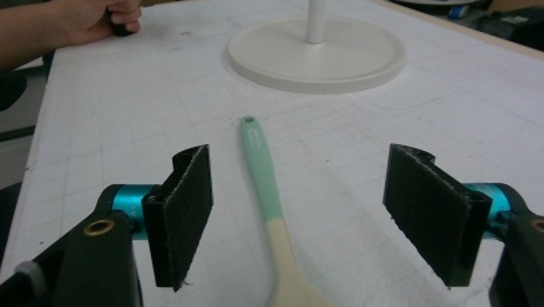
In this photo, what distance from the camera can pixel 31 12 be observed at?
0.354 m

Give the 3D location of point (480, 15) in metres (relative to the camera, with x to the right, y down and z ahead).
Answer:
(1.777, -1.180, 2.471)

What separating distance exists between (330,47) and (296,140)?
0.561ft

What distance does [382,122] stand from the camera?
0.246m

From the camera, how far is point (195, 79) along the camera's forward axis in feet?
1.009

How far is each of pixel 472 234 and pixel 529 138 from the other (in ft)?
0.735

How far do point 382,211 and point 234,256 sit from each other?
0.301 ft

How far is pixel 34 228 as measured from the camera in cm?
16.9

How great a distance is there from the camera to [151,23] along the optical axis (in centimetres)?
44.9

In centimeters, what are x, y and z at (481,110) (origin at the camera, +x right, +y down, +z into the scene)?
(18.7, -3.9, 25.8)

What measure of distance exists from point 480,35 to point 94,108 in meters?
0.485

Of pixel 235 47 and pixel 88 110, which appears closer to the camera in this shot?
pixel 88 110

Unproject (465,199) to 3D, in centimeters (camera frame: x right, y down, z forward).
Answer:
(4.5, 1.1, 6.8)

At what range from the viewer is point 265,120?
25.0 cm

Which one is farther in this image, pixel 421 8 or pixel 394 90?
pixel 421 8

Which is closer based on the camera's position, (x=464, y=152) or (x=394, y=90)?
(x=464, y=152)

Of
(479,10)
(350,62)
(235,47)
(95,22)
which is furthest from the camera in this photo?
(479,10)

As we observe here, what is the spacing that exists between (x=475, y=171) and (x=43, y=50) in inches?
19.64

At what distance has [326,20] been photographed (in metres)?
0.417

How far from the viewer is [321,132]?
236 mm

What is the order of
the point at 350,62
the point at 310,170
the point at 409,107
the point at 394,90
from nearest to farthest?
the point at 310,170 < the point at 409,107 < the point at 394,90 < the point at 350,62

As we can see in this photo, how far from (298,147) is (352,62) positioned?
146 mm

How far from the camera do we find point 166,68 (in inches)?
12.93
